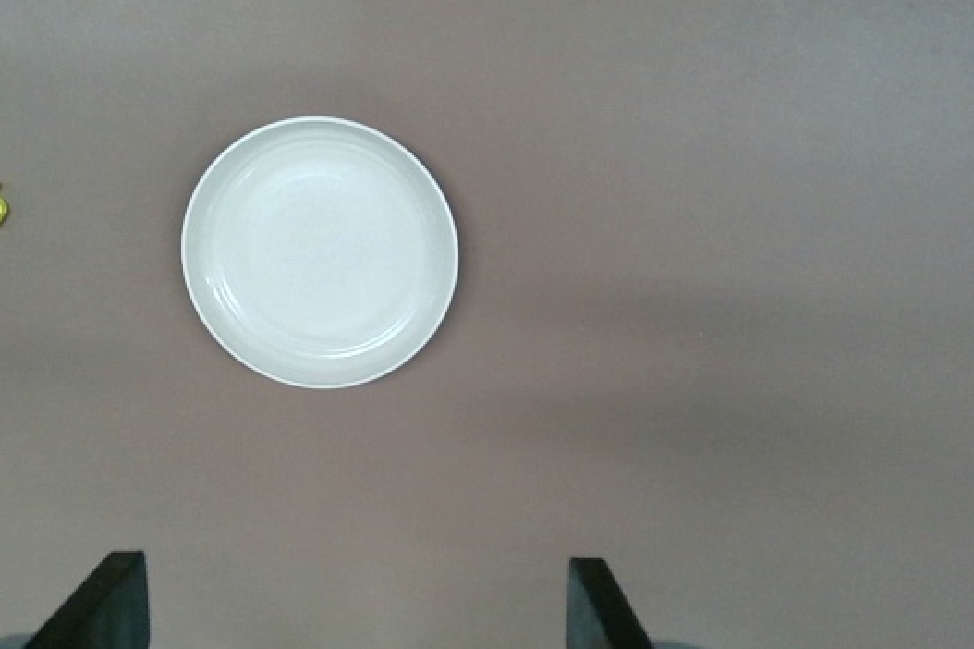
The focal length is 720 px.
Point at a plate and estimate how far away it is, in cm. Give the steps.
Location: (318, 235)
Endpoints: (182, 252), (457, 252)
Apparent size = 457 - 182 = 275 px
Real size ≈ 19.9 cm
Distance from the camera = focal length * real size / apparent size = 720 * 19.9 / 275 = 52.1 cm
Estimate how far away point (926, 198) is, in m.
0.524
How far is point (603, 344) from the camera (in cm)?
55.6
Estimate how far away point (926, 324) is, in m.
0.550
